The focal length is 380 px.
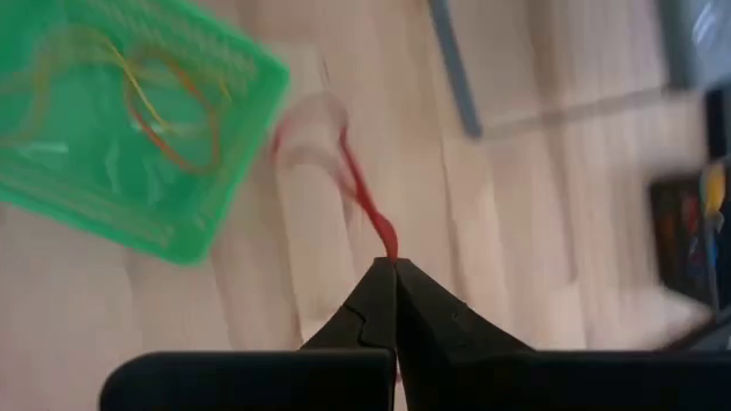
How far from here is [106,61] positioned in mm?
203

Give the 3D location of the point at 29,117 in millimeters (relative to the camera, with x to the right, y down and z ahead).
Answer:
(-173, -45, 190)

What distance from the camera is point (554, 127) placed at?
0.35m

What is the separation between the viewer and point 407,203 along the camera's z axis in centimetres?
28.7

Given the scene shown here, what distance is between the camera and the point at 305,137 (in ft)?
0.83

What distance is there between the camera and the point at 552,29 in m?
0.35

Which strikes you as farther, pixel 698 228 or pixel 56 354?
pixel 698 228

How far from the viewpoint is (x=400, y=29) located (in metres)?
0.28

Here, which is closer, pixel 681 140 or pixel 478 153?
pixel 478 153

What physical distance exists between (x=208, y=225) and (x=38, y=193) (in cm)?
8.5

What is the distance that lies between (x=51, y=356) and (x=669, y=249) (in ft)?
1.81

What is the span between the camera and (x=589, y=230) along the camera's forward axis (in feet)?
1.23

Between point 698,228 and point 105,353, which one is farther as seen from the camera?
point 698,228

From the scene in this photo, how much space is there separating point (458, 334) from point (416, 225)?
228 mm

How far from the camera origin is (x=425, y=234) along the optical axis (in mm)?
294

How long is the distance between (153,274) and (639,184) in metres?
0.47

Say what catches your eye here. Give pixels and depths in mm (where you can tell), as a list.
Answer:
- red rubber band [354, 183]
- basket [122, 126]: 207 mm

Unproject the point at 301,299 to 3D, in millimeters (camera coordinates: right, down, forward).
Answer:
(-44, 64, 254)
